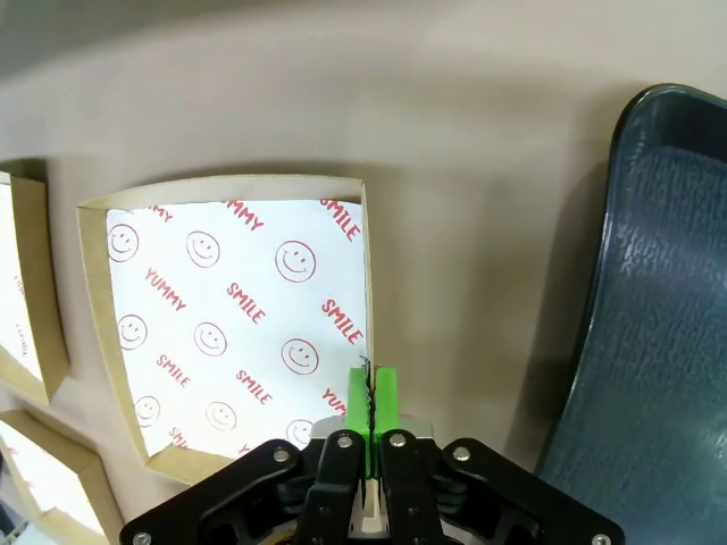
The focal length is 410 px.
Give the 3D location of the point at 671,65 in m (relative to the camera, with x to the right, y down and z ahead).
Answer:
(0.123, -0.087, 0.115)

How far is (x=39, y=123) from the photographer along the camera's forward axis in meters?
0.18

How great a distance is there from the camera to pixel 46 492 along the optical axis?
27.1cm

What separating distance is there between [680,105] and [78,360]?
0.33 metres

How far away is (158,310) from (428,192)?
0.430 feet

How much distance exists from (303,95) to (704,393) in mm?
223

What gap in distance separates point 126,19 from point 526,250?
0.22 metres

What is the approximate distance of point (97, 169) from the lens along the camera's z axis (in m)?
0.18

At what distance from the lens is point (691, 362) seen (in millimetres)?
140

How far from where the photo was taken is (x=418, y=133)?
0.14m

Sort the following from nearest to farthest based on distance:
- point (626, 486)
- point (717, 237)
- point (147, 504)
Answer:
1. point (717, 237)
2. point (626, 486)
3. point (147, 504)

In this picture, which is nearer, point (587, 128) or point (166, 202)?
point (587, 128)

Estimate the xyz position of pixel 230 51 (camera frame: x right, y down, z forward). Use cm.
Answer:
(-5.7, -9.8, 14.9)

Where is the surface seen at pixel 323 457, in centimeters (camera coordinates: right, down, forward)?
(-1.0, 4.3, 9.4)

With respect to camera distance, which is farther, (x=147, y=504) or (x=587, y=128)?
(x=147, y=504)

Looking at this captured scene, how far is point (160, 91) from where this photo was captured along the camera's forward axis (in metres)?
0.16

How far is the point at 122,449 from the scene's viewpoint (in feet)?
0.76

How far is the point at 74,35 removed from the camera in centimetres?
16.0

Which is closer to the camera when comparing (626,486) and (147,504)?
(626,486)

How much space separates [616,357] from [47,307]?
0.30 meters

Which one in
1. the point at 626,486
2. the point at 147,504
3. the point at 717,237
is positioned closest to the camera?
the point at 717,237

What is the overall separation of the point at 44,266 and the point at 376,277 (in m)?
0.20

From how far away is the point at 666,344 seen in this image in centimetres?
14.1
